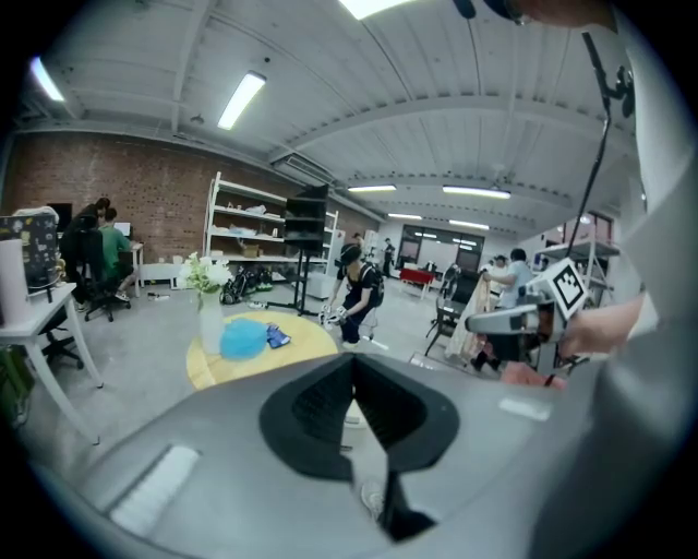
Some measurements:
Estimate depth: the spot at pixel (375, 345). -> Approx. 194cm.
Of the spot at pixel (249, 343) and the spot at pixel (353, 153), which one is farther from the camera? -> The spot at pixel (353, 153).
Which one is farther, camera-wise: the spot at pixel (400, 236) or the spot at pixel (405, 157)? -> The spot at pixel (400, 236).
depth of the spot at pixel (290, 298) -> Approx. 290cm.
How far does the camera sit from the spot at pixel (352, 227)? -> Approx. 590cm.
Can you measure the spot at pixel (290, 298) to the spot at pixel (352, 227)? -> Approx. 384cm.
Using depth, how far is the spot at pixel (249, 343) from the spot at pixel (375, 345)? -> Approx. 172cm.
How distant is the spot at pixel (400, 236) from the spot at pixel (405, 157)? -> Approx. 334cm.
